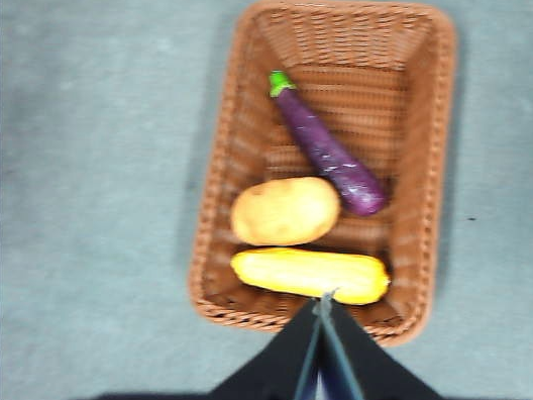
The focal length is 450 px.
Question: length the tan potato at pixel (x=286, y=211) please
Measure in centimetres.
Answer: 9.3 centimetres

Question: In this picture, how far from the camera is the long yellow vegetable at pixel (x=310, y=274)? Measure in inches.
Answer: 14.8 inches

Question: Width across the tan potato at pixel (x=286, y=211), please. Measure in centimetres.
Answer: 5.6 centimetres

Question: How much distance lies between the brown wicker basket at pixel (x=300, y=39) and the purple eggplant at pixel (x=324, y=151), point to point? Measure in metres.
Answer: 0.122 metres

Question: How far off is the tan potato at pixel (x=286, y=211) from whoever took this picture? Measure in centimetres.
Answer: 36.7 centimetres

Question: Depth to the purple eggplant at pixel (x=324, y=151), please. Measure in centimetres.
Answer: 39.4 centimetres

